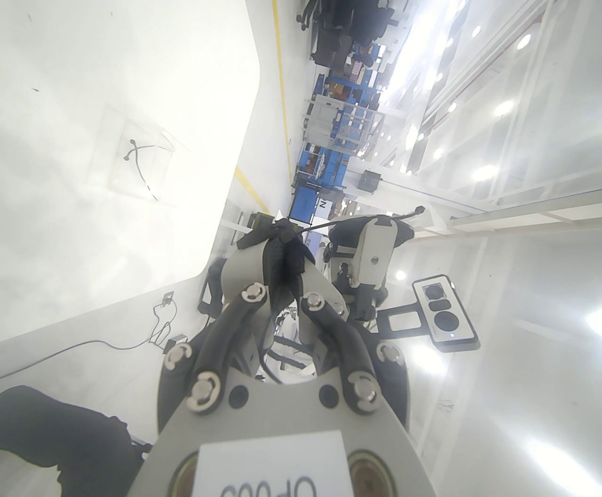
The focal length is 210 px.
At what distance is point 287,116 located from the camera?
350.1 cm

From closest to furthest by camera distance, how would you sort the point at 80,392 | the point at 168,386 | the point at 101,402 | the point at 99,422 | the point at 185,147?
the point at 168,386 < the point at 185,147 < the point at 99,422 < the point at 80,392 < the point at 101,402

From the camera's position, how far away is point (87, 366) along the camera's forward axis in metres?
1.162

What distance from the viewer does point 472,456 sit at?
10.037 ft

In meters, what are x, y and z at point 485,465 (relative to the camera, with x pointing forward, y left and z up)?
(2.894, -2.701, -3.017)

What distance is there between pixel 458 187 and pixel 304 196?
3.645 m

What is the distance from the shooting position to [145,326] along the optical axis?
1.555 metres

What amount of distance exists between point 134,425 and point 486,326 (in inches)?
191.81

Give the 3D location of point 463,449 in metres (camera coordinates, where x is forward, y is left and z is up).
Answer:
(3.174, -2.640, -3.065)

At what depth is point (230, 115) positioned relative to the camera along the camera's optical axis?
1.610 ft

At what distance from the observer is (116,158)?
0.856 ft

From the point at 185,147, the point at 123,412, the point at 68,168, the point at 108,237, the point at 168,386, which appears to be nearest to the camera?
the point at 168,386

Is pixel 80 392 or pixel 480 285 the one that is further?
pixel 480 285

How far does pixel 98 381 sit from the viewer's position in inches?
49.98

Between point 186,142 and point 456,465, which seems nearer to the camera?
point 186,142

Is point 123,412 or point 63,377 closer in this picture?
point 63,377

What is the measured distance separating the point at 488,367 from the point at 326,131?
549.3 cm

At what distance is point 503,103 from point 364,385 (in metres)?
6.278

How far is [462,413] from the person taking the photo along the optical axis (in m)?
3.317

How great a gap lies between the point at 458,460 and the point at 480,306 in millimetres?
2389

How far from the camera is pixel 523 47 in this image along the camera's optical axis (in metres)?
3.809

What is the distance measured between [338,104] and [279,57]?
298.3cm

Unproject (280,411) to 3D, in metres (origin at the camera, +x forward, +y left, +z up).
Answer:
(0.062, 0.003, -0.048)
